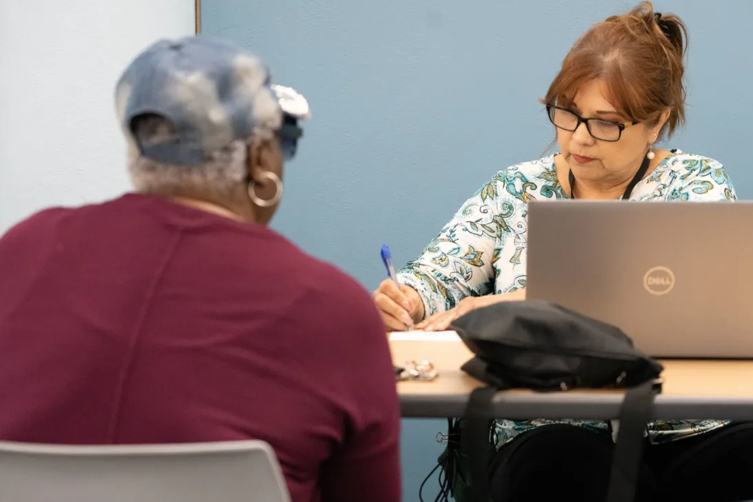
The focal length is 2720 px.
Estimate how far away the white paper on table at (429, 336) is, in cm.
388.3
